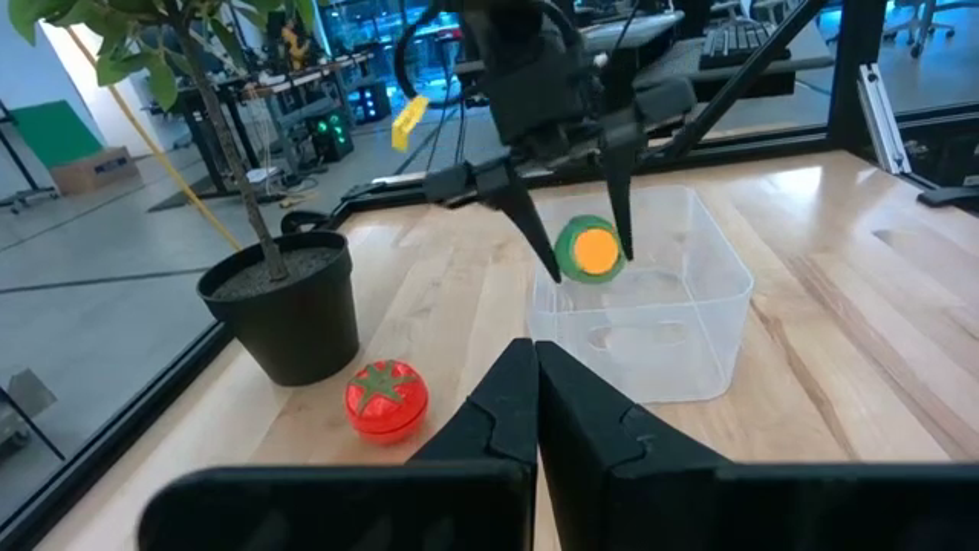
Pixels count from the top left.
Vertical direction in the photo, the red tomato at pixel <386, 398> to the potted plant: up.
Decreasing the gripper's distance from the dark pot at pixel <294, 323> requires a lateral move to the left.
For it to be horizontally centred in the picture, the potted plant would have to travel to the right.
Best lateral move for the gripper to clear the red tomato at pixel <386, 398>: right.
